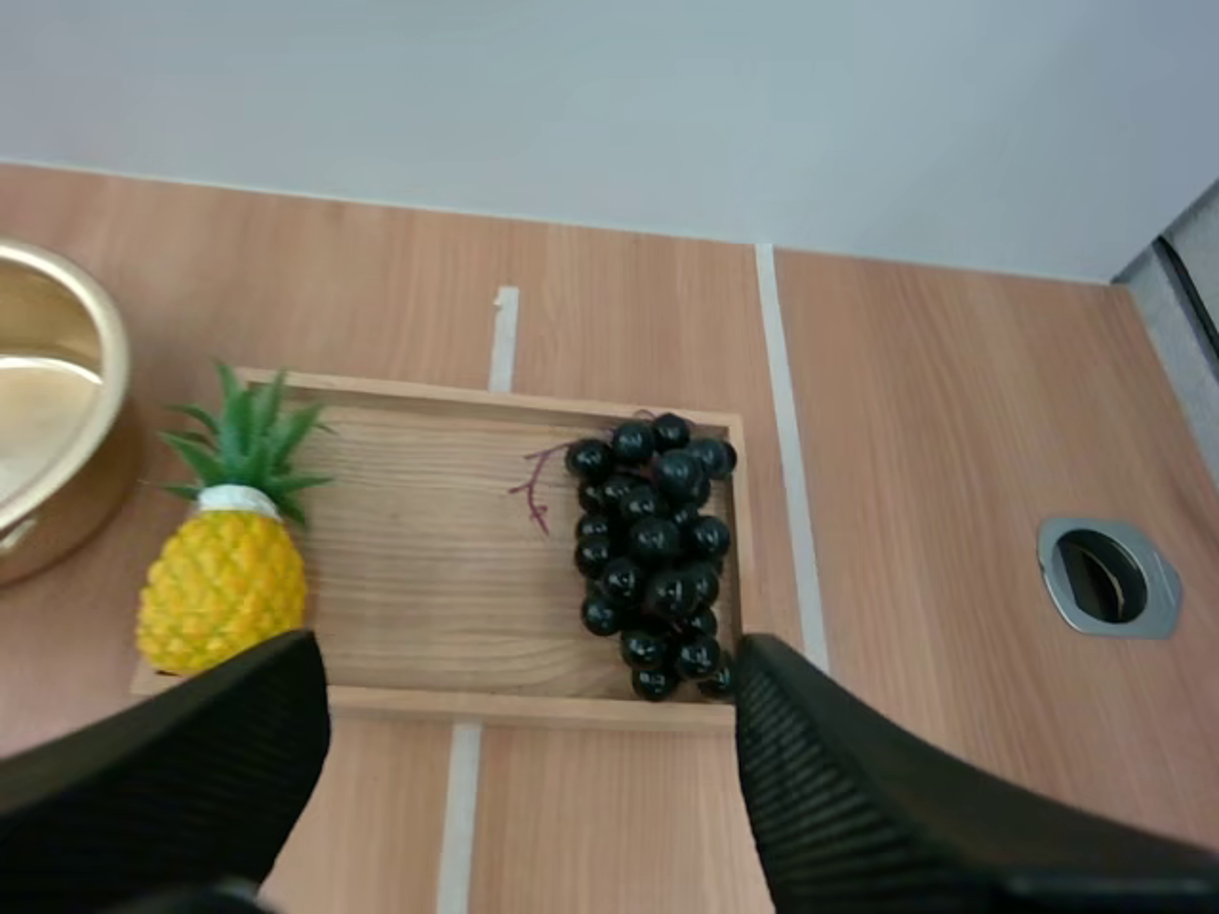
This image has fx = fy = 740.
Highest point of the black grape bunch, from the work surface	0.073 m
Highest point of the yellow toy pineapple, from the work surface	0.069 m
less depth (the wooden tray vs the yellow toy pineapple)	The yellow toy pineapple
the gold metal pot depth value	0.286 m
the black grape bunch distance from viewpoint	0.305 m
